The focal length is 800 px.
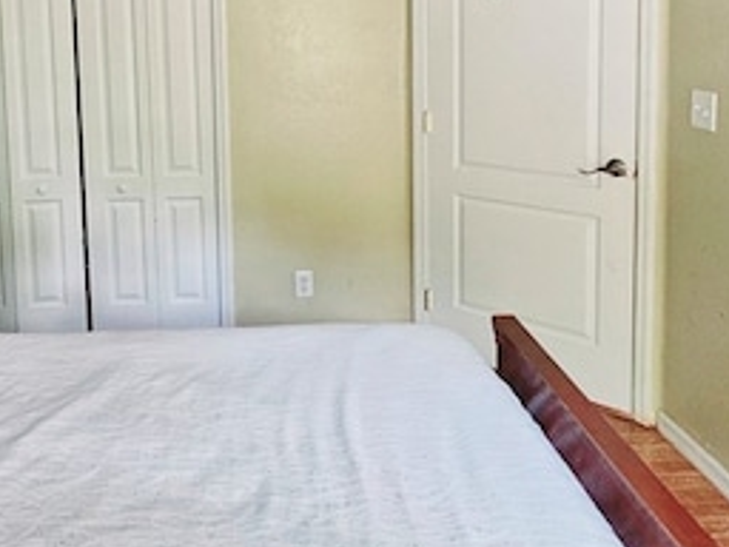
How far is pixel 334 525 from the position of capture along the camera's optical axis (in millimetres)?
1201

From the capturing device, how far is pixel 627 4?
9.26 feet

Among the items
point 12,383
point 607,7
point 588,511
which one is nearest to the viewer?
point 588,511

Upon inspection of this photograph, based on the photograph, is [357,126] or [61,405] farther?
[357,126]

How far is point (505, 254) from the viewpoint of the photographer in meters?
3.34

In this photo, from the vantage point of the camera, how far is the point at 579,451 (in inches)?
60.0

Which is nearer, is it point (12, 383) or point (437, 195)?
point (12, 383)

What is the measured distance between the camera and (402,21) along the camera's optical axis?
10.9 ft

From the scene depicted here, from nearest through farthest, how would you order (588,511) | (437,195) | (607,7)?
(588,511), (607,7), (437,195)

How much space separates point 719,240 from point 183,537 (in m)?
2.07

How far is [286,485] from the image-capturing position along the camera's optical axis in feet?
4.23

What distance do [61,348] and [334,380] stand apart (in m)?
0.61

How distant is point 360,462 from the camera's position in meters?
1.35

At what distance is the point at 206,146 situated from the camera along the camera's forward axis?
11.1 feet

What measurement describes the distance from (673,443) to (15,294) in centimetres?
264

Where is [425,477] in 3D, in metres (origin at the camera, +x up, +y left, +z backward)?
(-0.29, -0.08, -1.32)

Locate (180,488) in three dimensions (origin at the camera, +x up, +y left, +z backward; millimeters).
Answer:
(-317, 286, -1268)

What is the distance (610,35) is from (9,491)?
8.09ft

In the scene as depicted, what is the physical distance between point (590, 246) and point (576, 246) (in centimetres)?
5

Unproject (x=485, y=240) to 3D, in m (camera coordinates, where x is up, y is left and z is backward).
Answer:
(0.16, -0.47, -3.38)

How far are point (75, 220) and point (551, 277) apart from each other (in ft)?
6.52

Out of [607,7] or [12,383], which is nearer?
[12,383]

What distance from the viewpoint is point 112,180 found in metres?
3.40
